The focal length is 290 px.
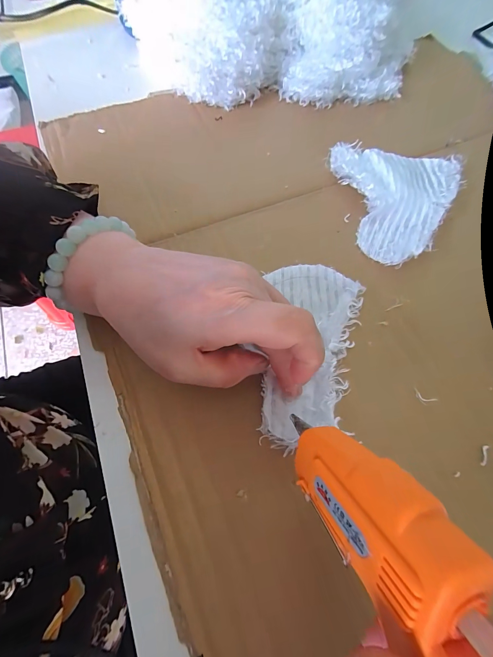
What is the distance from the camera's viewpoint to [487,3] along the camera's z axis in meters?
0.621

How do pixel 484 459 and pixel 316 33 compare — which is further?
pixel 316 33

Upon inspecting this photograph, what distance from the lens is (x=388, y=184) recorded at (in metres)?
0.256

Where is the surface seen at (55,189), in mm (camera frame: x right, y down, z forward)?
(-123, -89, 189)

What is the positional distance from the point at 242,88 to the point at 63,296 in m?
0.291

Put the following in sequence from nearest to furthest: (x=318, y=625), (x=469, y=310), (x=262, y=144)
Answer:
(x=318, y=625) → (x=469, y=310) → (x=262, y=144)

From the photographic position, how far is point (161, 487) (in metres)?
0.176

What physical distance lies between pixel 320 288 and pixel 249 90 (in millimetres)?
244

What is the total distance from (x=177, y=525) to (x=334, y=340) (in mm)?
152

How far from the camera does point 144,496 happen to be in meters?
0.176

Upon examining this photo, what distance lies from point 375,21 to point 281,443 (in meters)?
0.399

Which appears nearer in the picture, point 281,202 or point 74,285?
point 74,285

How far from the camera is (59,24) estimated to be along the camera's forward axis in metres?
0.389

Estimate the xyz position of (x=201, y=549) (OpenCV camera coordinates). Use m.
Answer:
(-0.025, 0.124, 0.165)

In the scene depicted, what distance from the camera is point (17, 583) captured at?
0.518 feet

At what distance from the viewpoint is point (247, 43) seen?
29.0 centimetres

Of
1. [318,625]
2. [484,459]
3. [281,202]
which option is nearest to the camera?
[318,625]

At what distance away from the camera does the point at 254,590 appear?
158 millimetres

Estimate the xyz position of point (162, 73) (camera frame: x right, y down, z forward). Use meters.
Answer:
(-0.089, -0.271, 0.314)

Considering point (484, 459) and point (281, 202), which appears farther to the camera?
point (281, 202)

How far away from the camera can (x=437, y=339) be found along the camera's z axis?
0.733 ft

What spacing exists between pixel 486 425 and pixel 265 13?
40.9cm

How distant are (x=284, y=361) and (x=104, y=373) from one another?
127 mm
